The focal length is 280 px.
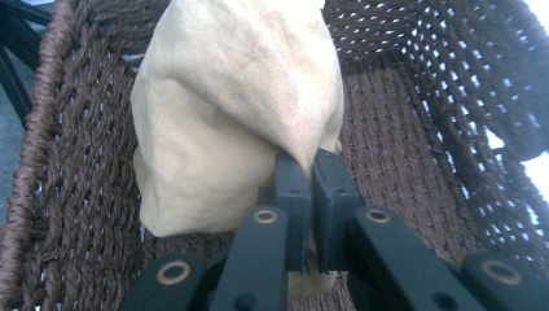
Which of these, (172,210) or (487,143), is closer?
(172,210)

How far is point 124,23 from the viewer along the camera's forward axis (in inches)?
7.50

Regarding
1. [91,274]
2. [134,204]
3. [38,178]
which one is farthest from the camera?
[134,204]

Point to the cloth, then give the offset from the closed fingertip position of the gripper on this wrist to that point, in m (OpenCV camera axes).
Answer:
(233, 110), offset (-0.023, -0.022, -0.019)

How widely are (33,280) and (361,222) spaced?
126 millimetres

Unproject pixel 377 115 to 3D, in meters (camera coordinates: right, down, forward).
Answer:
(0.093, -0.036, 0.255)

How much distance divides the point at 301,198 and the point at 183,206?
5.1 centimetres

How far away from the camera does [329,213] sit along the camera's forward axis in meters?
0.08

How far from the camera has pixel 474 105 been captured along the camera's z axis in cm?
19.4

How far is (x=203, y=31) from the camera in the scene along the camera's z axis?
0.09 metres

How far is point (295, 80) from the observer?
9.6 centimetres

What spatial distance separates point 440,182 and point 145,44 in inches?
10.06

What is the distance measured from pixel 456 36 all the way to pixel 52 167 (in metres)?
0.26

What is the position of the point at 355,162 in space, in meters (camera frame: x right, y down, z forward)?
(0.068, 0.006, 0.238)

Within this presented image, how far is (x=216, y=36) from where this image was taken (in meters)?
0.09

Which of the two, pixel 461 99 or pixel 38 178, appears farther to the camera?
pixel 461 99

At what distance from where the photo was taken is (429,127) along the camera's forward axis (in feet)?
0.81

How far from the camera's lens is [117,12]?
0.598 feet
